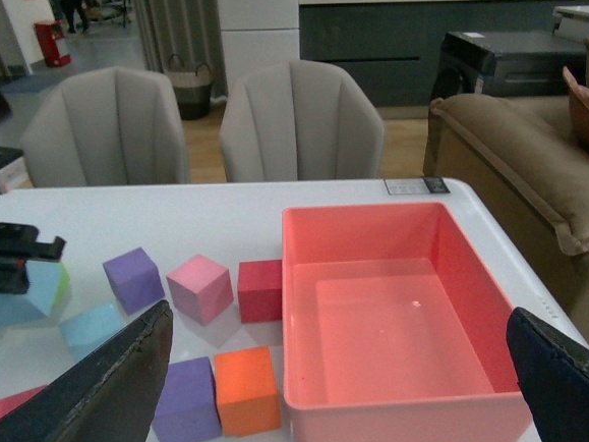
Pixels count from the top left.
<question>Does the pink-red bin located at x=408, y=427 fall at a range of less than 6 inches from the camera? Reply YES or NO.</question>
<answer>NO</answer>
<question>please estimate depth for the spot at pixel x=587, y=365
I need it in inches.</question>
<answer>3.0 inches</answer>
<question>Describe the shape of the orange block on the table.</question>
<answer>The orange block is a cube.</answer>
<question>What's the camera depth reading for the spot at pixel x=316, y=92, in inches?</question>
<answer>42.2 inches</answer>
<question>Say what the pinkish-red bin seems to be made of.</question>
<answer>Smooth, hard plastic.</answer>
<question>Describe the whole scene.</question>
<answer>A white table holds an empty pinkish-red bin and a number of coloured blocks, with dark gripper parts showing at the edges of the view. Behind the table are two light grey chairs with rounded backs, and a brown padded piece of furniture stands to the right. Cabinets and a woven-looking basket can be seen in the background.</answer>
